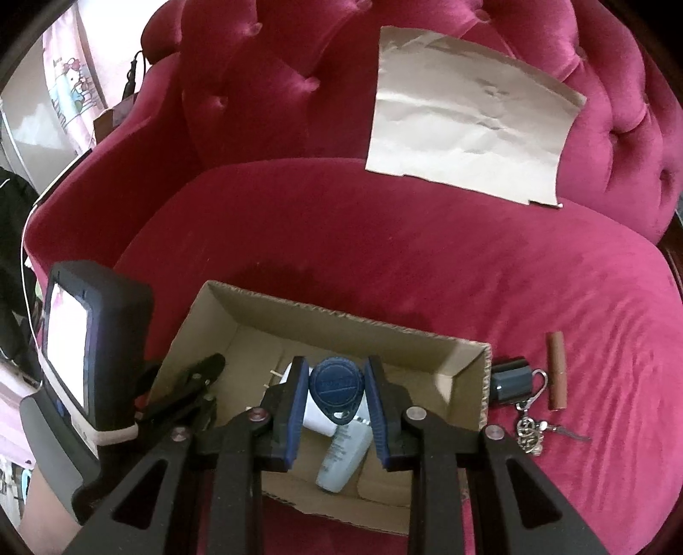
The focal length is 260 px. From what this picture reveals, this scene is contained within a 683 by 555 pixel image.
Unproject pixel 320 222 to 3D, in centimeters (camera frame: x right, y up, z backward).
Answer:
(-2.0, 8.8, -31.1)

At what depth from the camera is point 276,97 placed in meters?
0.35

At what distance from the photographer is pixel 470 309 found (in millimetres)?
226

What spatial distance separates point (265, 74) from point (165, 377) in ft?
1.54

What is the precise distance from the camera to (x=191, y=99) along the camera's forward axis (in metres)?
0.37

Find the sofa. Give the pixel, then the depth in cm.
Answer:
(427,264), 25.8 cm

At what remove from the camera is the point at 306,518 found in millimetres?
148

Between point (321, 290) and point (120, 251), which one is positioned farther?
point (120, 251)

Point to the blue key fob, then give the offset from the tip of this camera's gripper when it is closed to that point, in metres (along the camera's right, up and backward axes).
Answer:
[335, 390], offset (-0.002, -0.007, 0.015)

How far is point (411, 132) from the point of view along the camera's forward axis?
32.1cm

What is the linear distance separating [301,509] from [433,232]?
284mm

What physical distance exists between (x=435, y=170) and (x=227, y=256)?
0.31 meters

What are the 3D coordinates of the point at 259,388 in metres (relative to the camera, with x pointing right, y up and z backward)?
(-0.067, -0.080, -0.210)

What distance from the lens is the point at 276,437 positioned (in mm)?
72

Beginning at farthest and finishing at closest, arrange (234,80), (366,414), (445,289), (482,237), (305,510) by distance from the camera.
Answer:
(234,80), (482,237), (445,289), (366,414), (305,510)

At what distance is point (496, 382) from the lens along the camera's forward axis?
6.29 inches

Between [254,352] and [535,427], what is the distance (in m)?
0.26

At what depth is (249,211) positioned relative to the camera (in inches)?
13.61

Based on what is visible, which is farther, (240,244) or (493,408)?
(240,244)
